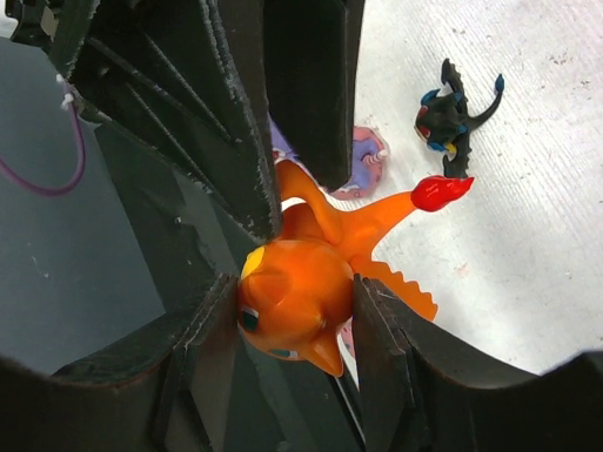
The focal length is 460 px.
The camera's distance to the point at (356,267) comes out to 163 mm.
Between the point at (413,271) and the point at (188,163), the object deeper in the scene is the point at (413,271).
Relative to the point at (100,98), the point at (239,370) is further back by 312 mm.
